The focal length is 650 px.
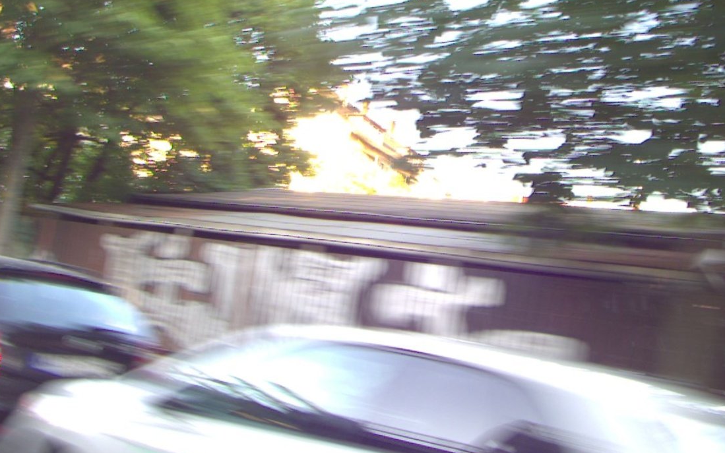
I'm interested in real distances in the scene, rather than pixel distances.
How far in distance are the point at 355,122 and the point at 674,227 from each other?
4287 mm

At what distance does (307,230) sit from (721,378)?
532 centimetres

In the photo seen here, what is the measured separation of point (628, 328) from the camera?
6.02 m

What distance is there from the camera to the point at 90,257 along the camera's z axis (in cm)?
1083

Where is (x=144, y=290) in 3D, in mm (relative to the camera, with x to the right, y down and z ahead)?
(-3281, 944, 10035)

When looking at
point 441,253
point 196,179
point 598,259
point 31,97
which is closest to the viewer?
point 598,259

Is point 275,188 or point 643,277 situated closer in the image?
point 643,277

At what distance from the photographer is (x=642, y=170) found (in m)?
4.16

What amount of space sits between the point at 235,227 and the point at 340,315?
228 cm

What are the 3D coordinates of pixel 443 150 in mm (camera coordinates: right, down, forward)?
(715, -640, 5762)

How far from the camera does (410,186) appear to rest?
19.5ft

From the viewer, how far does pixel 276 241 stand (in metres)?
8.81

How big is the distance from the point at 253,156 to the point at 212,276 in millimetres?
8837

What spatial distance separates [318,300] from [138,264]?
11.6 ft

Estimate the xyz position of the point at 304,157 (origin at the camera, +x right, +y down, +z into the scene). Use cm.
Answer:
(-161, -185, 1888)

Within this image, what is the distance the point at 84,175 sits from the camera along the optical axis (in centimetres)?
2040

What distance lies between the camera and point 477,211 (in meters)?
10.9

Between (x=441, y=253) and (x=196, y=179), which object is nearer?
(x=441, y=253)

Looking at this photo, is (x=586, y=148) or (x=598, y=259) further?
(x=598, y=259)

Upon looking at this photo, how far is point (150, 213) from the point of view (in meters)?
11.3

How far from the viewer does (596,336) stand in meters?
6.14

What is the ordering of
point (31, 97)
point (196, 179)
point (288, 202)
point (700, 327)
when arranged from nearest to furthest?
point (700, 327)
point (31, 97)
point (288, 202)
point (196, 179)

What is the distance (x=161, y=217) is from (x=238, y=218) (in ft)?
3.74
